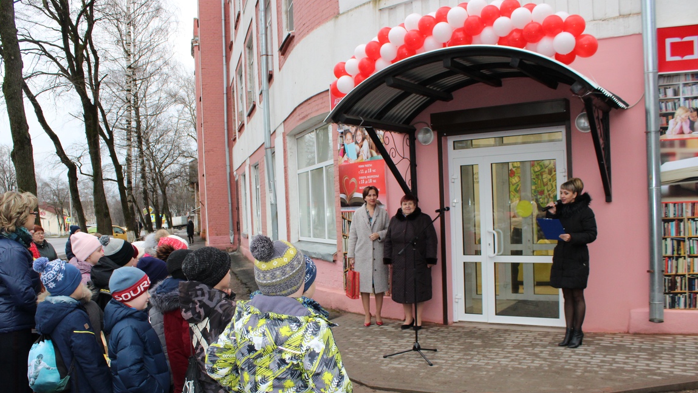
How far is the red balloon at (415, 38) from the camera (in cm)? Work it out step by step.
Opposite edges: (415, 29), (415, 51)
Physical size ≈ 22.3 cm
Size in pixels = 51 - 29 = 22 px
Focal length ≈ 540 px
Depth = focal length × physical size / size in pixels = 540 × 22.3 / 22 = 547.4 cm
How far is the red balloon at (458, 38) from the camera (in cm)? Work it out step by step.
Opposite edges: (449, 40), (472, 40)
Physical size ≈ 22.9 cm
Size in pixels = 472 - 449 = 23 px
Depth = focal length × physical size / size in pixels = 540 × 22.9 / 23 = 537.7 cm
